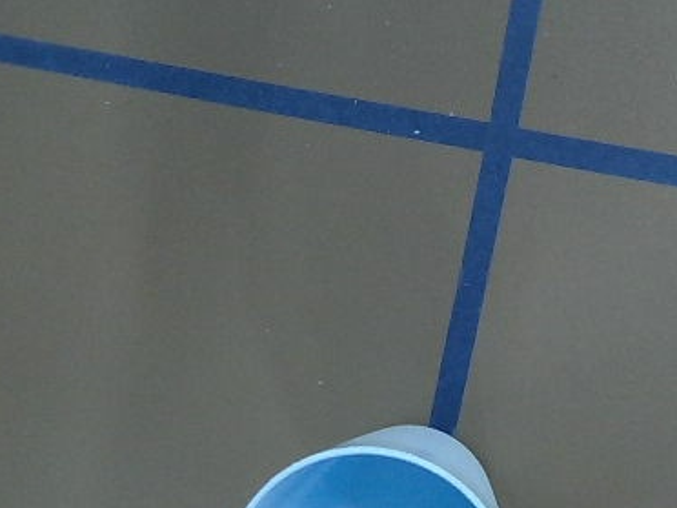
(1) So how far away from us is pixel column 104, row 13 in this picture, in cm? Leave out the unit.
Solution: 32
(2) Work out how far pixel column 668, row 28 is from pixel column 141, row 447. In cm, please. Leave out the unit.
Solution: 24
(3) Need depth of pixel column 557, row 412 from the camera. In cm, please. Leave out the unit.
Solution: 28
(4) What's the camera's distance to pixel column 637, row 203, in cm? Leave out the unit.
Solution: 28
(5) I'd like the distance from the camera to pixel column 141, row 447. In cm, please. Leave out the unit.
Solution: 31
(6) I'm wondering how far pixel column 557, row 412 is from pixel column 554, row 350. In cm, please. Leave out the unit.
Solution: 2
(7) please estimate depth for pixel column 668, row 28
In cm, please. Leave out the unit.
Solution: 27
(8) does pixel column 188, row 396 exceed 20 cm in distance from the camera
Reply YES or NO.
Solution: YES
